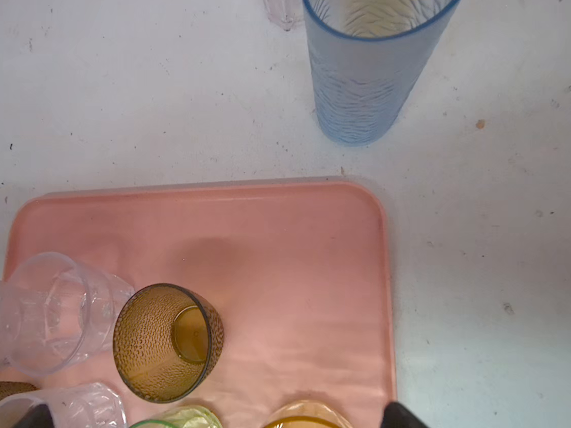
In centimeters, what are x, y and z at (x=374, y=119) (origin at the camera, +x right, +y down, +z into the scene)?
(6.1, -6.4, 27.2)

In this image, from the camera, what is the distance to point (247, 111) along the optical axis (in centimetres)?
34.3

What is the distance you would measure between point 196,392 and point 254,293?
9.4cm

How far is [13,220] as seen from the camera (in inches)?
12.80

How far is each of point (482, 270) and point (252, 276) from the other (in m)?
0.174

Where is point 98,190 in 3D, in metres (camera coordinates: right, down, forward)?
(-0.201, -0.024, 0.336)

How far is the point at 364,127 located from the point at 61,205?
31.1cm

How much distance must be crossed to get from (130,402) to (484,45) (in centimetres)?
42.3

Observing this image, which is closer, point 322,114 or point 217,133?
point 322,114

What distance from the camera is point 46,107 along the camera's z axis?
0.372 m

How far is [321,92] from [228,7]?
0.193 m

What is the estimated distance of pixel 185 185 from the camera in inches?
13.01

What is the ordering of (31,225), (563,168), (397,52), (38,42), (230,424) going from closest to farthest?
1. (397,52)
2. (230,424)
3. (563,168)
4. (31,225)
5. (38,42)

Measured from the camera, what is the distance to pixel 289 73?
1.144 ft

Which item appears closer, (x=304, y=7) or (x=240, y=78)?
(x=304, y=7)

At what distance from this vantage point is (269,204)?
1.034ft

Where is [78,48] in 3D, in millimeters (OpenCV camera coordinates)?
(-257, -194, 387)

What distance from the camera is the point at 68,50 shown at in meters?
0.389

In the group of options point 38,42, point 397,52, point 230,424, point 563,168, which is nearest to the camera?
point 397,52

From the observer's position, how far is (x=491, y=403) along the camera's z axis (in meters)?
0.270

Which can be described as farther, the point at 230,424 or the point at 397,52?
the point at 230,424

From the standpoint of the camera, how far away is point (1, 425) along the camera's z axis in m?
0.208
